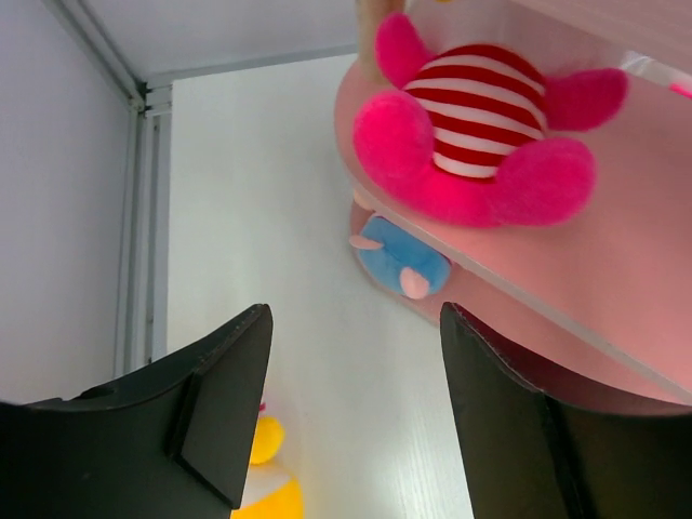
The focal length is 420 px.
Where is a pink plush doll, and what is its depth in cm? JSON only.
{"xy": [455, 143], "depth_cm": 20.3}
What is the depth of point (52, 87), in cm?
42.7
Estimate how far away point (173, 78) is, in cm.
56.8
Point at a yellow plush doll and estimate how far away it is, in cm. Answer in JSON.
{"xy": [273, 496], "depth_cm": 31.2}
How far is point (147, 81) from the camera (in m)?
0.584
